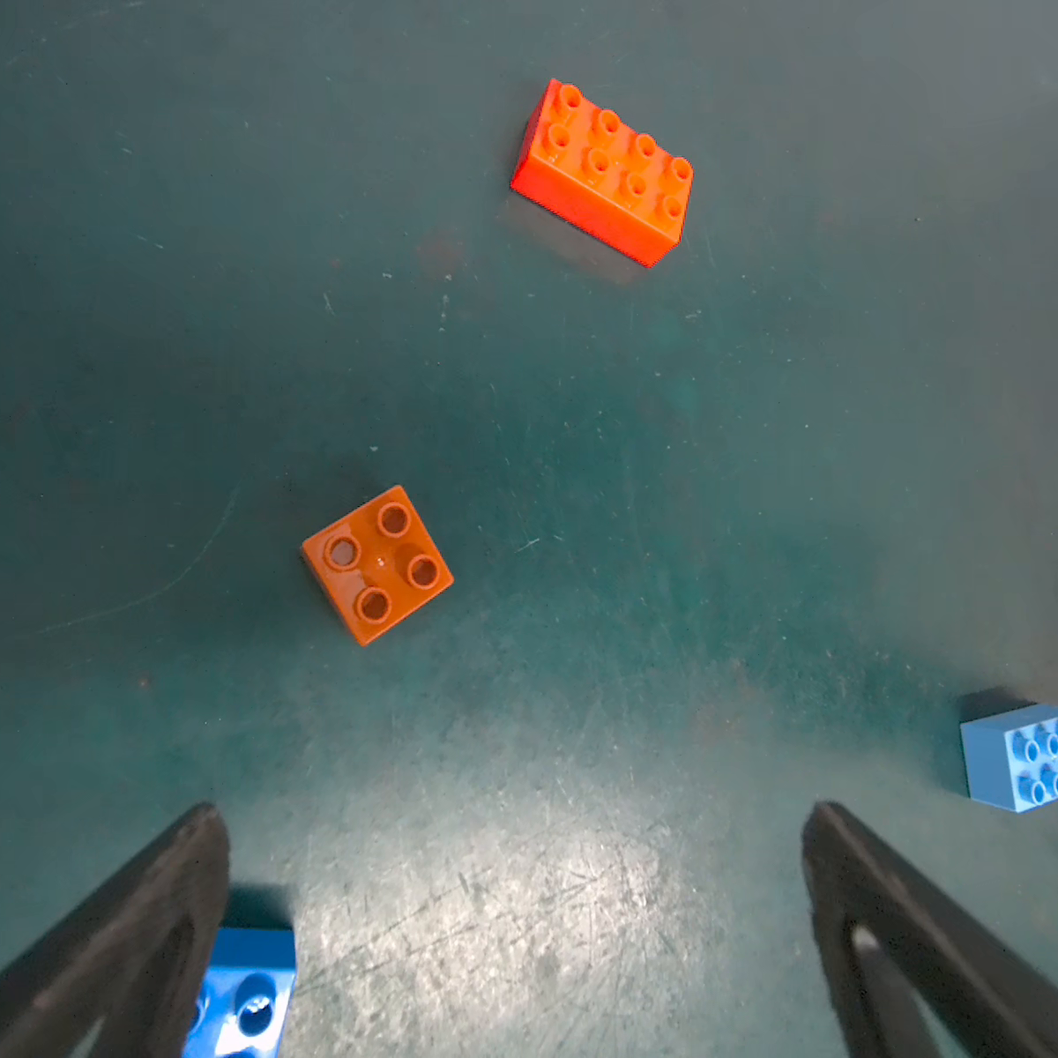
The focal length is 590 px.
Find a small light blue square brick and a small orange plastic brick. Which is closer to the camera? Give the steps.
Small light blue square brick: pixel (1025, 747), depth ≈ 24.7 cm
Small orange plastic brick: pixel (596, 170), depth ≈ 20.7 cm
Depths: 20.7 < 24.7
Answer: small orange plastic brick
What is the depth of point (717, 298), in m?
0.243
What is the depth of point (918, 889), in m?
0.074
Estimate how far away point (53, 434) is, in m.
0.154
